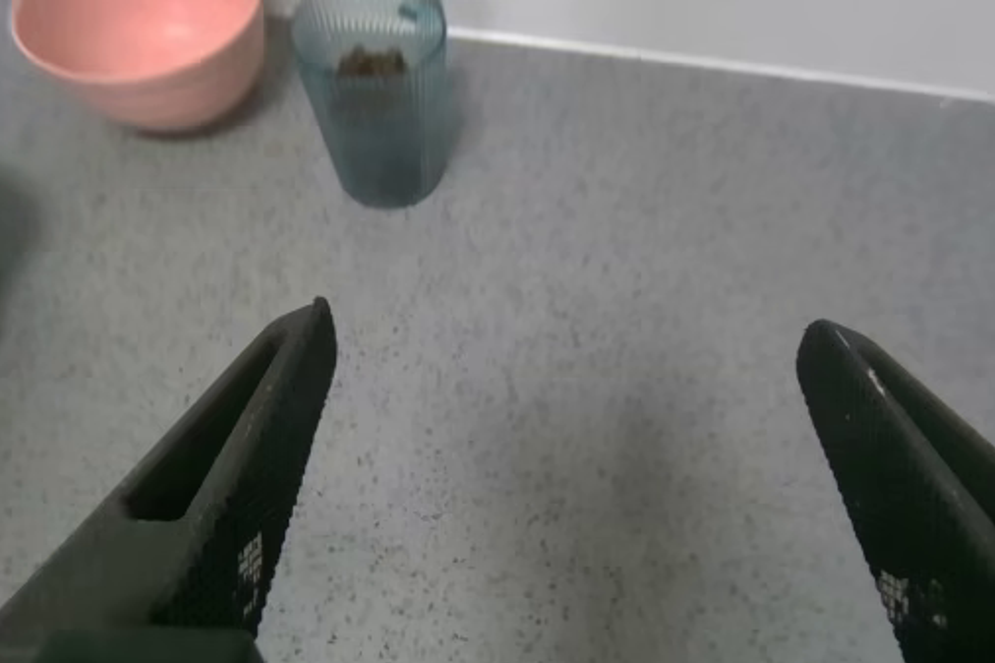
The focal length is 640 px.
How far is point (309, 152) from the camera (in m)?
0.43
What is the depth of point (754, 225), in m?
0.42
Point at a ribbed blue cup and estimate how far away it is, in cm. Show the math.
Location: (382, 115)
Endpoints: (314, 106), (449, 98)
Size in pixels = sqrt((449 - 314)^2 + (106 - 98)^2) = 135 px
Physical size ≈ 7.8 cm
Distance = focal length * physical size / size in pixels = 640 * 7.8 / 135 = 37.0 cm
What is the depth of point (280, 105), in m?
0.46
